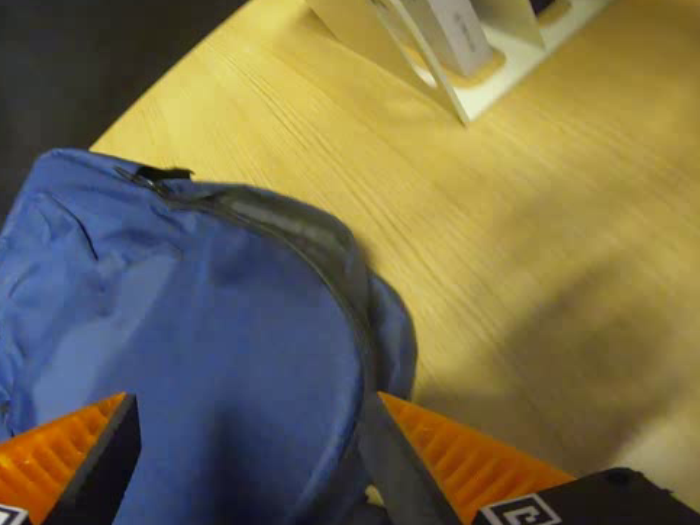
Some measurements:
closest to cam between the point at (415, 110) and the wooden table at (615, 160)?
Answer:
wooden table at (615, 160)
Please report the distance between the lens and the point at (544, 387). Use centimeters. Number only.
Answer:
21.1
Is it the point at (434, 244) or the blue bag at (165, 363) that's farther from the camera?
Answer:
point at (434, 244)
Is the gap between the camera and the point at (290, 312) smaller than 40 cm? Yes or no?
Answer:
yes
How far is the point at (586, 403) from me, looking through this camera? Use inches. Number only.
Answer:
7.8
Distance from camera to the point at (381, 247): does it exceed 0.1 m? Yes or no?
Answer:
yes
